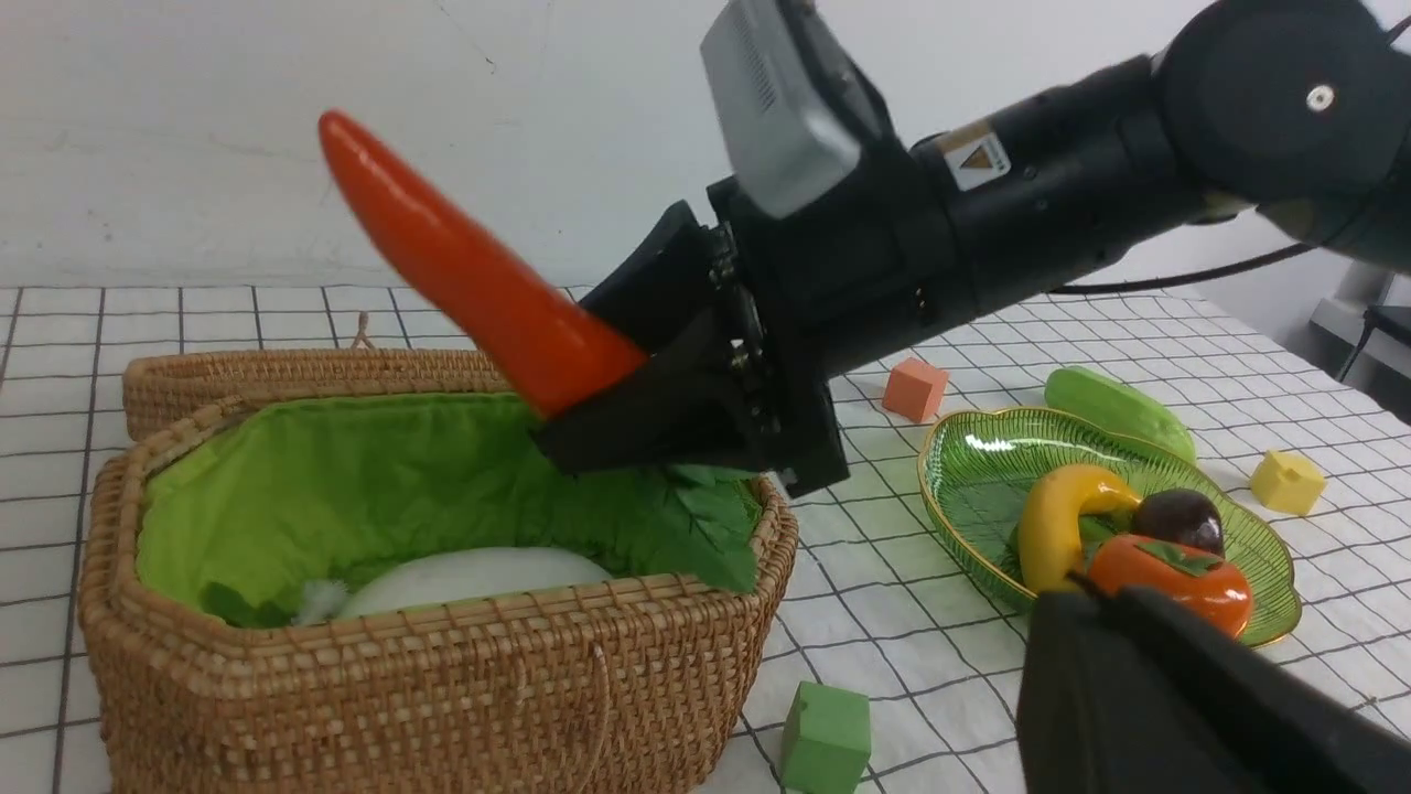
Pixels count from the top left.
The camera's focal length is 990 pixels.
(1) For my lab report, what is the width of the orange cube at [915, 387]? No need to be exact. Don't use digits.
Solution: four centimetres
(2) Based on this photo, what's the distance between the mangosteen at [1181, 518] and the yellow cube at [1286, 482]? No need to be exact. Don't use digits.
Solution: twenty-one centimetres
(3) Which is nearer to us in this shot, the orange cube at [915, 387] or the mangosteen at [1181, 518]?
Solution: the mangosteen
(4) Can you tell how far the yellow cube at [1286, 482] is from the camera? No need to be exact. Don't use digits.
Solution: seventy-seven centimetres
